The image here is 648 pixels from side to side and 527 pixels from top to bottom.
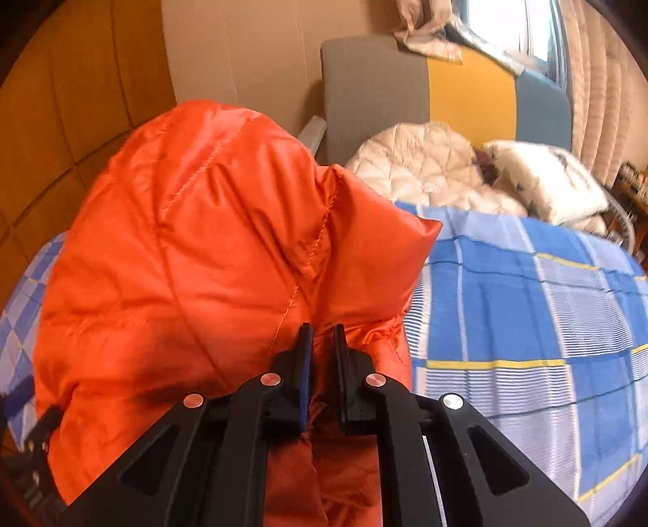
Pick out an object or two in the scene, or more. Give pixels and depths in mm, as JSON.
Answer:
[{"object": "jacket", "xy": [211, 251], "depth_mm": 107}]

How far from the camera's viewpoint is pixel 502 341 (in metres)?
0.183

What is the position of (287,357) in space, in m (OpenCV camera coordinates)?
(-0.014, 0.033, 0.091)

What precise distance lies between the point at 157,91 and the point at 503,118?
1.667 meters

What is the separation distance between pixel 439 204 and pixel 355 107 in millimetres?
502

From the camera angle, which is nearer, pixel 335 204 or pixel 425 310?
pixel 335 204

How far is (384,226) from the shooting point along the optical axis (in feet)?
0.402

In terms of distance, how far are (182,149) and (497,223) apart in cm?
37.9

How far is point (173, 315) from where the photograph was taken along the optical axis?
0.094 m

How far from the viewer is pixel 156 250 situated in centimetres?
9.6

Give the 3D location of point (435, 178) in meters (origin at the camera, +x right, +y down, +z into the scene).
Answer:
(0.318, -0.263, 0.634)

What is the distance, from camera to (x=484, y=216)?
0.311m

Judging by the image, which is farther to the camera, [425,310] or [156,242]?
[425,310]

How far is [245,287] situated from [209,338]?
29mm

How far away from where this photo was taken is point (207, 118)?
10.8 centimetres

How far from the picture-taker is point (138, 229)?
3.70 inches

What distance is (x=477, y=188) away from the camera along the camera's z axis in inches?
24.02

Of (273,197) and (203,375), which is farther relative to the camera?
(273,197)
